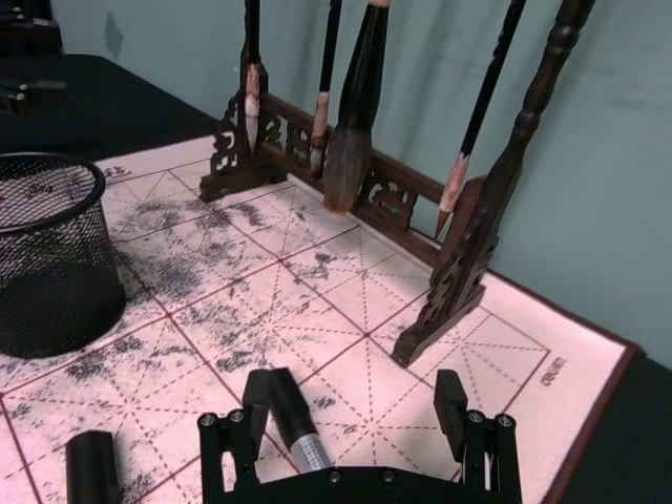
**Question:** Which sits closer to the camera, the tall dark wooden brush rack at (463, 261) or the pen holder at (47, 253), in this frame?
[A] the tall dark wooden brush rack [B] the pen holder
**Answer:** B

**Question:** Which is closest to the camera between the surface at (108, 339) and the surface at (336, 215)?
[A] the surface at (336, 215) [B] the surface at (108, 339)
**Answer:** B

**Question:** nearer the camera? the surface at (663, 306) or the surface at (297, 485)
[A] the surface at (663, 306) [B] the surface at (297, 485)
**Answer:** B

